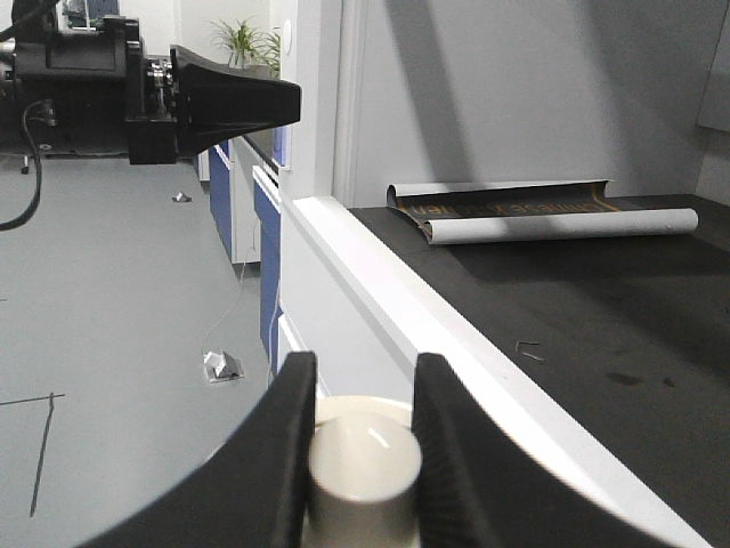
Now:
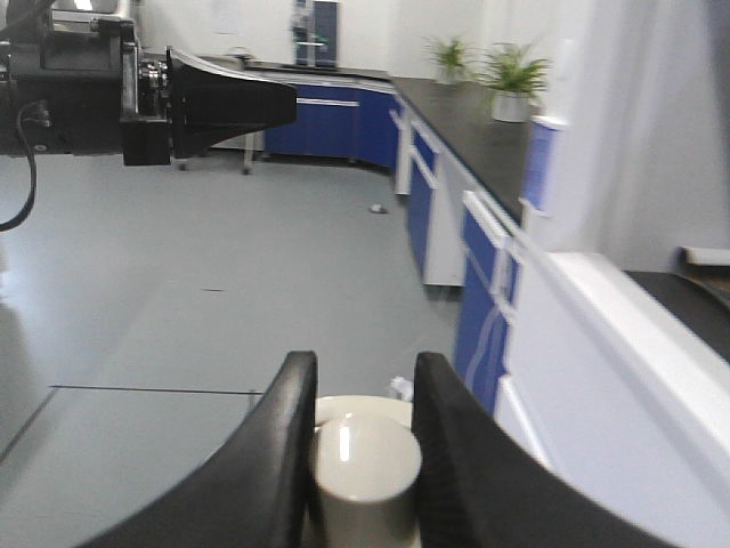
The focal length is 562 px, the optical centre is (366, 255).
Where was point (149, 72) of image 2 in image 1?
moved
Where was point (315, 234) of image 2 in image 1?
[113, 227]
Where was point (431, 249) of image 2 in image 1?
[235, 229]
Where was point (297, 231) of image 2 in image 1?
[91, 226]
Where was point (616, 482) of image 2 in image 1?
[342, 361]
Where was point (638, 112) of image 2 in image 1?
[342, 79]
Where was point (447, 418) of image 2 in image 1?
on the gripper
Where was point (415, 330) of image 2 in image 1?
[226, 308]
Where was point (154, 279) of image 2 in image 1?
out of view
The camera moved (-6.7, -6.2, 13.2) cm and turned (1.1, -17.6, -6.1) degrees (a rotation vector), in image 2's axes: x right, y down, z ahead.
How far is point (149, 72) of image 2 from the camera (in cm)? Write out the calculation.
Match in image 1: it moved, so can't triangulate
Depth by eye ≈ 28.5 cm
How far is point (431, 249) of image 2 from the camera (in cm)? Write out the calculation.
Match in image 1: (235, 229)
Lens distortion: small
With the camera's turn undone = (235, 229) rotated by (-1.1, 17.6, 6.1) degrees = (413, 236)
Shift in x = 413 − 431 = -18 px
Pixels from centre = 413 − 366 = 47 px
Depth = (focal length × move right − pixels from centre × move ahead) / shift = (562 × (-6.7) − 47 × 13.2) / (-18) = (-3765.4 − 620.4) / (-18) = -4385.8 / (-18) = 243.7 cm
